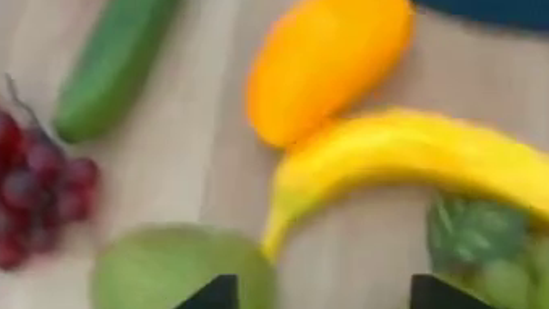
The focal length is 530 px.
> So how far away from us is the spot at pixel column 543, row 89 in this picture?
About 295 mm.
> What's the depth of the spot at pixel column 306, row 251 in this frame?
About 270 mm.
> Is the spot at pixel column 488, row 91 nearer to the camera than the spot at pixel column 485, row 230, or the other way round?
The spot at pixel column 485, row 230.
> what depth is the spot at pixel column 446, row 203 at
About 262 mm.
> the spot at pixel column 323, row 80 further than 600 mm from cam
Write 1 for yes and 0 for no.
0
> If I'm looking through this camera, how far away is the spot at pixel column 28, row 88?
About 325 mm.
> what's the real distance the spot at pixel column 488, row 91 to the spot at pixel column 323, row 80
About 105 mm.
